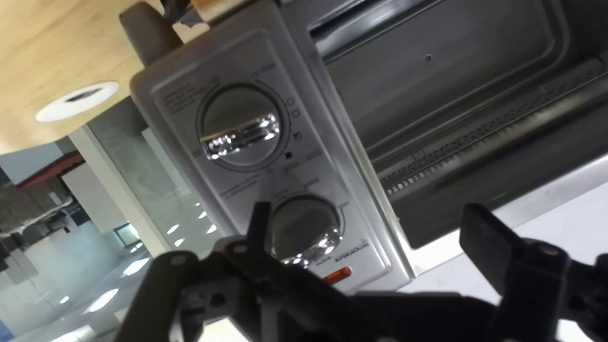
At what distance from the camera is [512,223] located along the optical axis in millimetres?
214

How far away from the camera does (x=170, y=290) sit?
9.3 cm

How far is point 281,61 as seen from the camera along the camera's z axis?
0.538ft

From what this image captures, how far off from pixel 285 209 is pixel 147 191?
2863mm

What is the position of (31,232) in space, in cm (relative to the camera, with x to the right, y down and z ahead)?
(-285.5, 62.3, 365.2)

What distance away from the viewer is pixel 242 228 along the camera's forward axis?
0.185 m

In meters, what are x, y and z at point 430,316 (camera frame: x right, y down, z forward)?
(0.032, 0.036, 0.088)

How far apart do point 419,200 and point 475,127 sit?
0.294 ft

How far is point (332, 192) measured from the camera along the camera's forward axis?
18.1 cm

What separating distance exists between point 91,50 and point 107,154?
102.02 inches

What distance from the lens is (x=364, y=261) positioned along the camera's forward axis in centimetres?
20.0

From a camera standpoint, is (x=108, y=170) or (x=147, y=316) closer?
(x=147, y=316)

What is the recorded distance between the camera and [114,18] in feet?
0.840

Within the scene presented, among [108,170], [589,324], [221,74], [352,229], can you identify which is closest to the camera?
[589,324]

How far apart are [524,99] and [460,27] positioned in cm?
12.8

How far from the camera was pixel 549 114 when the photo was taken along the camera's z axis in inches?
10.76

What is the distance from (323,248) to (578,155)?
178 millimetres

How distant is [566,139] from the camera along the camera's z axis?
0.250m

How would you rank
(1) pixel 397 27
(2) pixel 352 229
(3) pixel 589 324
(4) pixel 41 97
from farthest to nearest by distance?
1. (1) pixel 397 27
2. (4) pixel 41 97
3. (2) pixel 352 229
4. (3) pixel 589 324

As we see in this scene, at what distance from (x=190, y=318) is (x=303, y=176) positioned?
0.088 m

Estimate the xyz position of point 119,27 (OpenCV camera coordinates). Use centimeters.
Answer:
(-14.6, -11.5, 27.6)

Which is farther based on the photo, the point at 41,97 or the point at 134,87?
the point at 41,97

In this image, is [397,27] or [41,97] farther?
[397,27]
